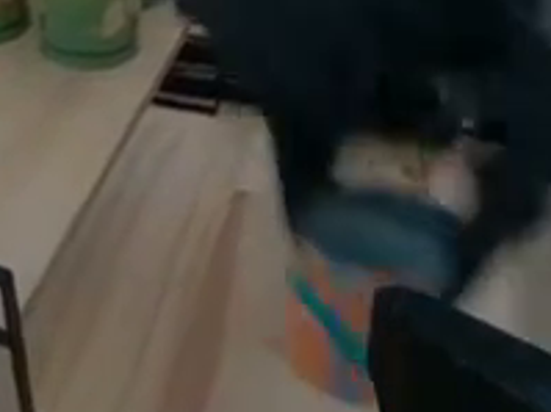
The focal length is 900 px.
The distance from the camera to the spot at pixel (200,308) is 617 millimetres.
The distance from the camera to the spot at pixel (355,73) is 237 millimetres.
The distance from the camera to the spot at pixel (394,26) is 234 millimetres.
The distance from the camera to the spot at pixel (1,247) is 431 millimetres.
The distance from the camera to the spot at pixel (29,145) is 496 millimetres.
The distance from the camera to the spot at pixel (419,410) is 99 millimetres.
